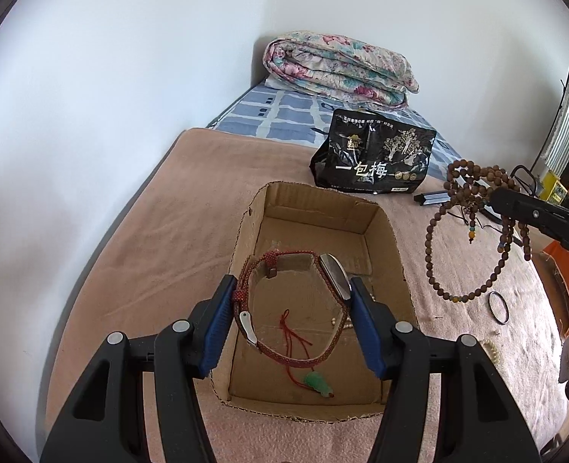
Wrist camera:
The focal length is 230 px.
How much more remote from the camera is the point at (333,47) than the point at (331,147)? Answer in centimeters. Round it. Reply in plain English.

Relative to the point at (331,147), the point at (333,47) is further back by 39 cm.

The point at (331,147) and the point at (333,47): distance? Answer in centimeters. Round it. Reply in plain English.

The direct distance between the point at (331,147) and the point at (333,47) works out to 76 cm.

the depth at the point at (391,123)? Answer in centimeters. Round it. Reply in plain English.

The point at (391,123) has a depth from the camera of 34 cm.

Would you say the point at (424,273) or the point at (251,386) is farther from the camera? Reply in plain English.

Of the point at (424,273) and the point at (251,386), the one with the larger depth is the point at (424,273).

